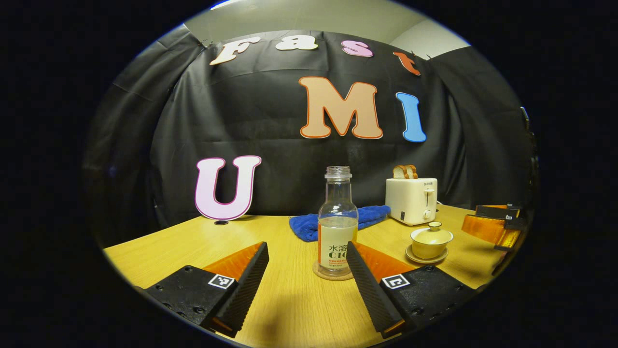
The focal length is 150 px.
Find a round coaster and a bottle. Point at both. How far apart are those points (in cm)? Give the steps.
Round coaster: pixel (348, 276), depth ~ 18.3 cm
Bottle: pixel (338, 214), depth ~ 18.8 cm
Gap across the image ~ 11.8 cm
Depth gap = 18.8 - 18.3 = 0.5 cm
Total distance = sqrt(gap across the image**2 + depth gap**2) = sqrt(11.8**2 + 0.5**2) = 11.8 cm
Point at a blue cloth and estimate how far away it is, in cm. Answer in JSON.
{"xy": [372, 214], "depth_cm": 43.9}
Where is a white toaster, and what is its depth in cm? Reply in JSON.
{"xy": [411, 199], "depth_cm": 37.0}
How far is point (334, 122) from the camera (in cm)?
56.1
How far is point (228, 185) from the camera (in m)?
0.564
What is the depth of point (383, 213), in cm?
45.4
